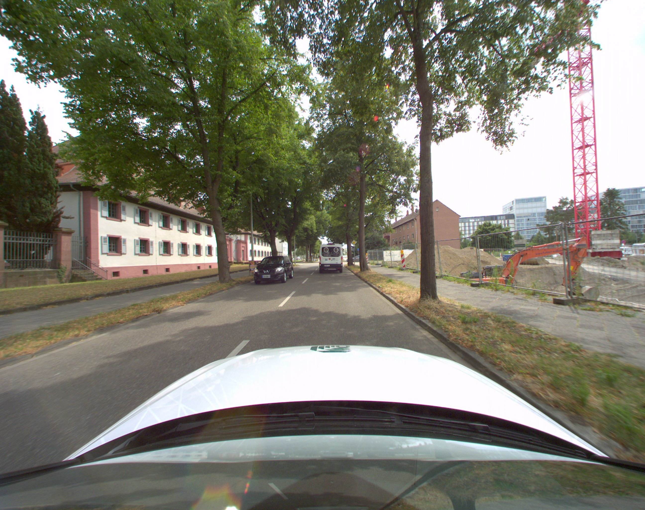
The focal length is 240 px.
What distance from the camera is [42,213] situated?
49.4 ft

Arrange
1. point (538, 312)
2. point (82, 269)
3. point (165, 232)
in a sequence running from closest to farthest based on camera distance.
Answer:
point (538, 312) < point (82, 269) < point (165, 232)

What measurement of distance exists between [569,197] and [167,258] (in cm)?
10103

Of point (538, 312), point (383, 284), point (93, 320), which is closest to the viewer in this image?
point (538, 312)

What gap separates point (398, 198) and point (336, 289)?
1016cm

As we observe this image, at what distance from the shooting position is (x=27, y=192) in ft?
47.9

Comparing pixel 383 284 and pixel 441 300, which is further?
pixel 383 284

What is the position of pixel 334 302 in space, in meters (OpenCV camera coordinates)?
(0.25, 1.55, 7.79)

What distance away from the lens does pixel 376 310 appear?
6544 millimetres

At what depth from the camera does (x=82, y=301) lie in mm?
8849

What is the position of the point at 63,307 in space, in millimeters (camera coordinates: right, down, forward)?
(-8462, 1702, 7733)

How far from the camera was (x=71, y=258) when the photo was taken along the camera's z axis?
16809mm

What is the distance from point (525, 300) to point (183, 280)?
55.1ft

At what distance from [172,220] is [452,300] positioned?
3050 centimetres

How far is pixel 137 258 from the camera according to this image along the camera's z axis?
22.8 meters

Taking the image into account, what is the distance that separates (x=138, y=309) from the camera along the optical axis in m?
7.00

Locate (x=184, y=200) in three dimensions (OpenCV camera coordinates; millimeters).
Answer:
(-8554, -3159, 14471)

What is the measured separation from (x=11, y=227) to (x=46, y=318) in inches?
577

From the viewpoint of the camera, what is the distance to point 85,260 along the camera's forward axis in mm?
18226

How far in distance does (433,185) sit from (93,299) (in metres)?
12.5

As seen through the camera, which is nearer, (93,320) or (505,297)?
(93,320)

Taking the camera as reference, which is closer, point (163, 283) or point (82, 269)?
point (163, 283)

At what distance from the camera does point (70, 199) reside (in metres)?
18.4
